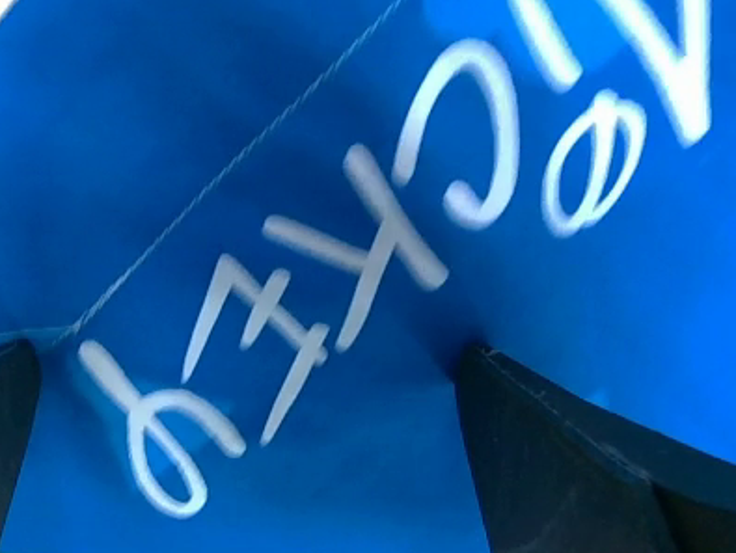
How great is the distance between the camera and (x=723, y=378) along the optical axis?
0.155 m

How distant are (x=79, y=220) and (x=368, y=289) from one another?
0.182 ft

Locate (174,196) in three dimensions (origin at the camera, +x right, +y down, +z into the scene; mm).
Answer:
(-35, -15, 129)

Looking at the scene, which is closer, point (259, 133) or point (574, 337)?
point (259, 133)

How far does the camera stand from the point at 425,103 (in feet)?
0.417

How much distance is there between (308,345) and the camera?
14.4cm

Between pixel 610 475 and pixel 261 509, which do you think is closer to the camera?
pixel 610 475

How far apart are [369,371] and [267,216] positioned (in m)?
0.038

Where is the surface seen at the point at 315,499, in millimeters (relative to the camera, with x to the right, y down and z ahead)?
(-12, 49, 159)

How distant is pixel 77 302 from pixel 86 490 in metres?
0.045

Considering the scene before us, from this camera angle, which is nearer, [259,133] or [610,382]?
[259,133]

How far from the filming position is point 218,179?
0.128m

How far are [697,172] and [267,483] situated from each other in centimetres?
10.4

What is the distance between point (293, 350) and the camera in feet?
0.472

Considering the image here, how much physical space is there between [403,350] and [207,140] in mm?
56

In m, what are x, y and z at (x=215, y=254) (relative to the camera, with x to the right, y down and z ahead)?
(-0.029, -0.004, 0.134)

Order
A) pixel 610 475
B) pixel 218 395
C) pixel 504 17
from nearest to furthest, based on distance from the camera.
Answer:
pixel 610 475 → pixel 504 17 → pixel 218 395

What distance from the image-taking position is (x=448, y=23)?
0.122 meters

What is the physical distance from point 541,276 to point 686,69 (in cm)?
4.3

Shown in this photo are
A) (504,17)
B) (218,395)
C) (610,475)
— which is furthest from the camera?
(218,395)

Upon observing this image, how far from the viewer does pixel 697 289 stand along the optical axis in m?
0.147

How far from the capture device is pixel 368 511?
161 millimetres

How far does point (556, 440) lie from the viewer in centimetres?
10.1
